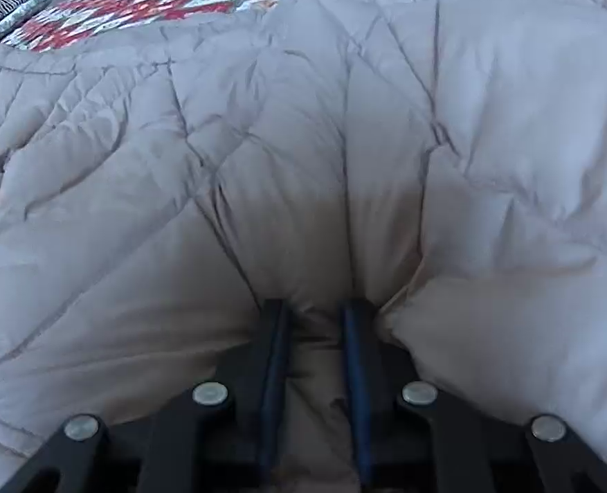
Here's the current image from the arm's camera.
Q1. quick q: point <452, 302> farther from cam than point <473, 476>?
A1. yes

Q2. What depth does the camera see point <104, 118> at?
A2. 0.162 m

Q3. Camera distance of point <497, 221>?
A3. 0.095 m

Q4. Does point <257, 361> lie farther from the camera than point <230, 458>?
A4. yes

